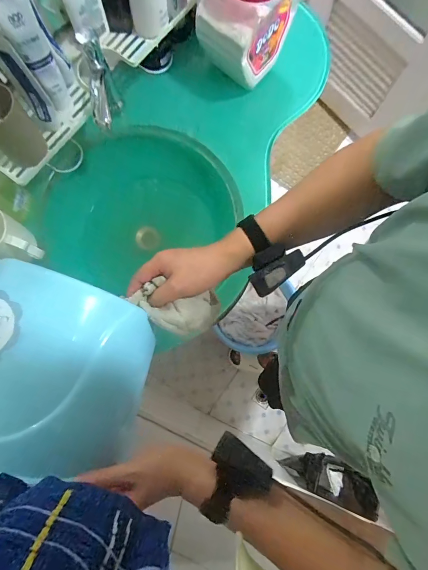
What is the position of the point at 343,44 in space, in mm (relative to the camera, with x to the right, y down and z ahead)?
(518, -959, 1301)

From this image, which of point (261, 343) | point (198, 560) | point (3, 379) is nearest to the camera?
point (3, 379)

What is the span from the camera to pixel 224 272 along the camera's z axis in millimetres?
389

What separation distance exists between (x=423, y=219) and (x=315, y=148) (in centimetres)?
154.6

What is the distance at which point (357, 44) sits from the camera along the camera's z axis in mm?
1263

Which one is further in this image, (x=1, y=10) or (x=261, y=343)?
(x=261, y=343)

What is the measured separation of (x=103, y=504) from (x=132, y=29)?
75.5cm

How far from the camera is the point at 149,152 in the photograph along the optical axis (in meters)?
0.68

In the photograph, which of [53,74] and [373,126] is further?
[373,126]

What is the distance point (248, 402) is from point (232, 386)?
10.5 centimetres

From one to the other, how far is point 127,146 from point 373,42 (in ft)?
3.76

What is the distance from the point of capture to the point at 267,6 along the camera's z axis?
554 mm

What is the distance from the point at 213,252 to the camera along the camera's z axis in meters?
0.39

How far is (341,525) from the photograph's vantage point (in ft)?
0.94

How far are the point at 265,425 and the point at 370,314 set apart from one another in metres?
1.24

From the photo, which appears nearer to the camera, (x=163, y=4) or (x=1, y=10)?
(x=1, y=10)

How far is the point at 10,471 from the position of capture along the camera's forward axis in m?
0.27

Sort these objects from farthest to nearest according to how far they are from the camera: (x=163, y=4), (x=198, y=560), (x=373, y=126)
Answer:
1. (x=373, y=126)
2. (x=163, y=4)
3. (x=198, y=560)

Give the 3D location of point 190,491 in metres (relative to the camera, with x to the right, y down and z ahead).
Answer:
(-0.027, 0.236, 0.327)

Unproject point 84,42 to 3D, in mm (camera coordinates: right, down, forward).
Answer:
(-212, -390, 518)

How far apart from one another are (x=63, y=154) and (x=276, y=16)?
47.8cm

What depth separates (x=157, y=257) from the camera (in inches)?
16.09

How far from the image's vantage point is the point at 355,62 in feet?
4.32
